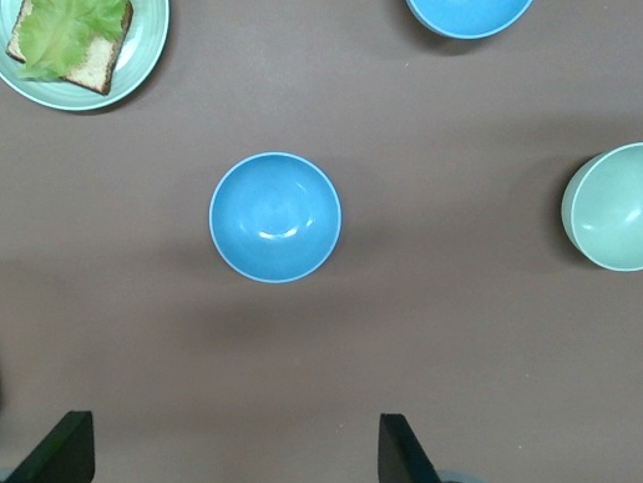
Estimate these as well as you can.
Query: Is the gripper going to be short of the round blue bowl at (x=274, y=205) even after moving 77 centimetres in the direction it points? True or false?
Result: false
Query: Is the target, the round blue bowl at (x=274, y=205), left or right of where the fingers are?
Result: right
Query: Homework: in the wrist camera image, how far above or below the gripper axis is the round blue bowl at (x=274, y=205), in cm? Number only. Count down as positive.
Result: -7
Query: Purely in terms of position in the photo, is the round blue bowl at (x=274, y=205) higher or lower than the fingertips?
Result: higher
